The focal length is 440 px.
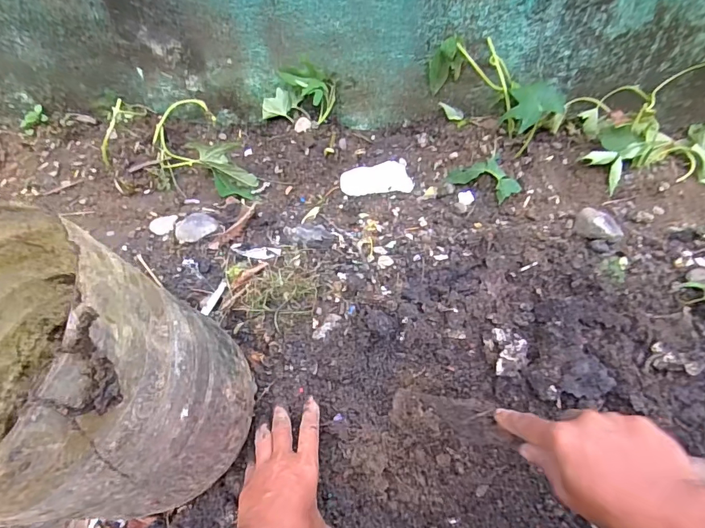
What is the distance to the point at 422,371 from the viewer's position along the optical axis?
52.9cm

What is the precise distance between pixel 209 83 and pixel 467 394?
62.7 centimetres

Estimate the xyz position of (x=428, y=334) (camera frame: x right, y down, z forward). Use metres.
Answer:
(0.091, 0.084, 0.526)

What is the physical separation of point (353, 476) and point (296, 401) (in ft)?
0.325

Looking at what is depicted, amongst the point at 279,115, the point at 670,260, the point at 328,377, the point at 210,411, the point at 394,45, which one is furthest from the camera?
the point at 279,115

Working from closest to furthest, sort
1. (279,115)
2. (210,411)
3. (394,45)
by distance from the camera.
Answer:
1. (210,411)
2. (394,45)
3. (279,115)

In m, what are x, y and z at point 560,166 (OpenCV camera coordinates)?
(0.345, -0.163, 0.730)

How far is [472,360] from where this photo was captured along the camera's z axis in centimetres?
52.9

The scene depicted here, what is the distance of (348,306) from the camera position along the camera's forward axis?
0.535 metres

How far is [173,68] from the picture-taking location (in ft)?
2.353

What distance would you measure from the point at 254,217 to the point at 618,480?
0.537 meters

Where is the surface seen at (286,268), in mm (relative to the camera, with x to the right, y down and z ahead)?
(-86, 6, 579)

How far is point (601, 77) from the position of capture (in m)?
0.702

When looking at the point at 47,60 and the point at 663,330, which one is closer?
the point at 663,330

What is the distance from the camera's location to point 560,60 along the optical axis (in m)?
0.677

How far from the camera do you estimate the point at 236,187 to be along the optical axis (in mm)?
717

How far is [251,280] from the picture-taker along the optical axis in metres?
0.563

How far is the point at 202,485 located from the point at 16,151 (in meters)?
0.717

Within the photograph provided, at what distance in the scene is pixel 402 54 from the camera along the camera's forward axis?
26.83 inches

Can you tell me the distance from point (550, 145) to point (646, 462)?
601 millimetres

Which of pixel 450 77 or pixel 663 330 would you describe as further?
pixel 450 77

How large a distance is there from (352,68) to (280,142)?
0.166 meters

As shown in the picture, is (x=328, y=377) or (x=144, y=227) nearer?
(x=328, y=377)
